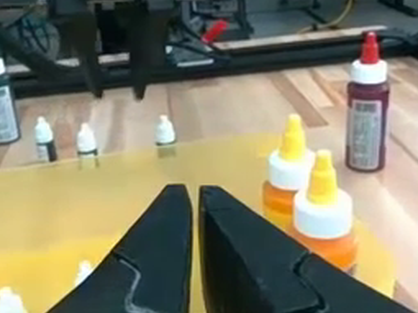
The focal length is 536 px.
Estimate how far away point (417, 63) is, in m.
0.725
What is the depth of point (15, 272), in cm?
38.8
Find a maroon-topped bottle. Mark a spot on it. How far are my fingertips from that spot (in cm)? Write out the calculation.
Where the fingertips would meet: pixel (204, 216), depth ~ 10.9 cm
Maroon-topped bottle: pixel (369, 104), depth ~ 44.6 cm
Ahead = object depth - fingertip depth = 44.6 - 10.9 = 33.7 cm
Right of the fingertips ~ 17.2 cm
Down from the fingertips ~ -3.6 cm
Straight-line distance = sqrt(ahead**2 + right**2 + down**2) = sqrt(33.7**2 + 17.2**2 + (-3.6)**2) = 38.0 cm
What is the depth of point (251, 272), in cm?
7.0
